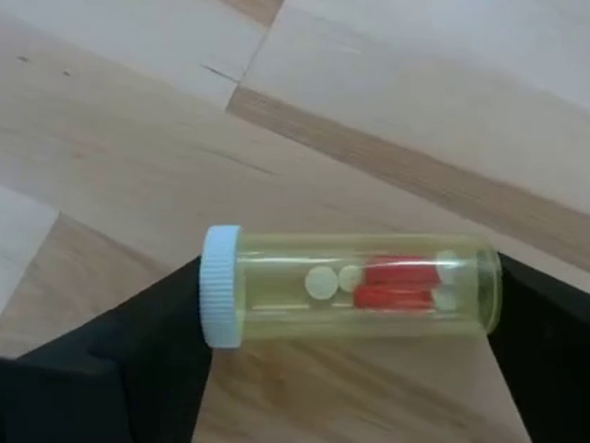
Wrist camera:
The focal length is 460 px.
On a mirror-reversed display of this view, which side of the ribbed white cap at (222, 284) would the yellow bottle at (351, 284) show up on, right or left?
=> left
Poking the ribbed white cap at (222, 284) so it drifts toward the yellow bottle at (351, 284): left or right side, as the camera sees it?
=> left
